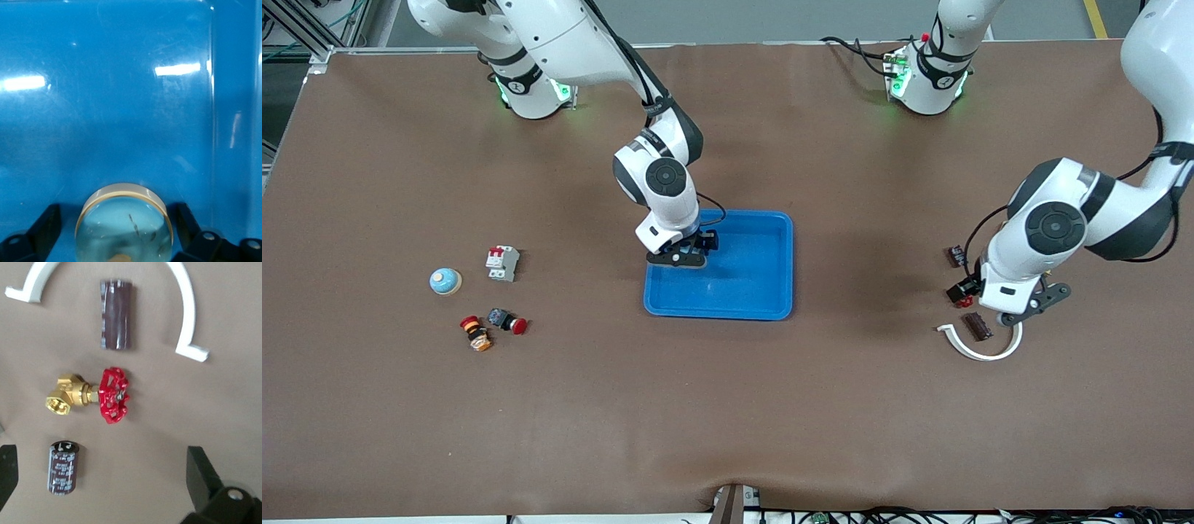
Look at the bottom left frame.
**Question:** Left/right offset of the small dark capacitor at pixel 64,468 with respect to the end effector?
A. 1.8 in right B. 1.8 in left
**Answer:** B.

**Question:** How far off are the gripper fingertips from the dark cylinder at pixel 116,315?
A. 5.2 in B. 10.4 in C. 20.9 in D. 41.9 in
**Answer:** A.

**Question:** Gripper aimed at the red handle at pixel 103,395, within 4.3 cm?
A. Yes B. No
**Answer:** A.

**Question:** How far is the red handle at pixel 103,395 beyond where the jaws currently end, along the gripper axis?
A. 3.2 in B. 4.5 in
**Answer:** A.

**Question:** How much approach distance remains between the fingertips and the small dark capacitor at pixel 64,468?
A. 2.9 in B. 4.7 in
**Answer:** B.

